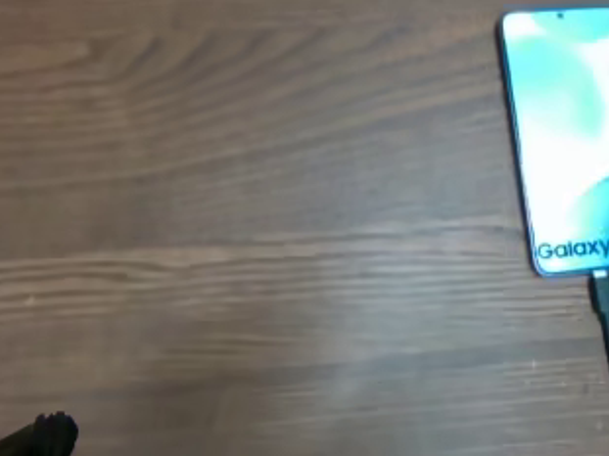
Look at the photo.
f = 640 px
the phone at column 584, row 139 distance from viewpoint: 34.7 cm
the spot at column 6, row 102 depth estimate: 37.5 cm
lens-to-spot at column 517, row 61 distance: 35.7 cm
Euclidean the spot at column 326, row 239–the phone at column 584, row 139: 15.8 cm
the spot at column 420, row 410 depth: 33.5 cm
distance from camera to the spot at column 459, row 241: 34.9 cm
